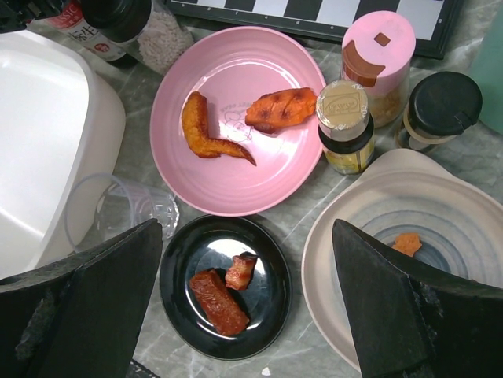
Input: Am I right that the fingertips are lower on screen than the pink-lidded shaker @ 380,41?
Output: Yes.
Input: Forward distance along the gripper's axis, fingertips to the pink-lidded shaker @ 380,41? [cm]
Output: 12.4 cm.
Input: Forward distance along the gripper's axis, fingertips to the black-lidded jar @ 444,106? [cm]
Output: 8.0 cm.
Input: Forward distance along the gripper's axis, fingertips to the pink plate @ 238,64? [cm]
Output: 24.4 cm.
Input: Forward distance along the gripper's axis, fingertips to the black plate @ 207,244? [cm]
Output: 8.8 cm.
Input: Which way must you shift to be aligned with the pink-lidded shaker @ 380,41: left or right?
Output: Right.
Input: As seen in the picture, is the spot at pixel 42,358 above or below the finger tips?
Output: Below.
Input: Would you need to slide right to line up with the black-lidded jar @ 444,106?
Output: Yes.
